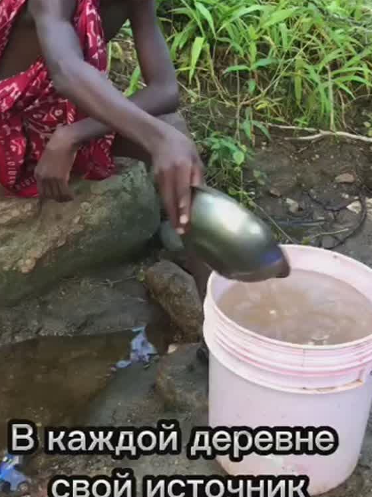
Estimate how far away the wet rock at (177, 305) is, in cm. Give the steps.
Opposite edges: (147, 268), (202, 336)
True size: about 26.8 cm
Apparent size = sqrt((202 - 147)^2 + (336 - 268)^2) = 87 px
Focal length: about 770 px
Distance from the camera = focal length * true size / apparent size = 770 * 26.8 / 87 = 237.2 cm
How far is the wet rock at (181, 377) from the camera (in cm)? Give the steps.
Opposite edges: (181, 344), (181, 411)
True size: about 18.1 cm
Apparent size = 411 - 344 = 67 px
Distance from the camera = focal length * true size / apparent size = 770 * 18.1 / 67 = 208.0 cm
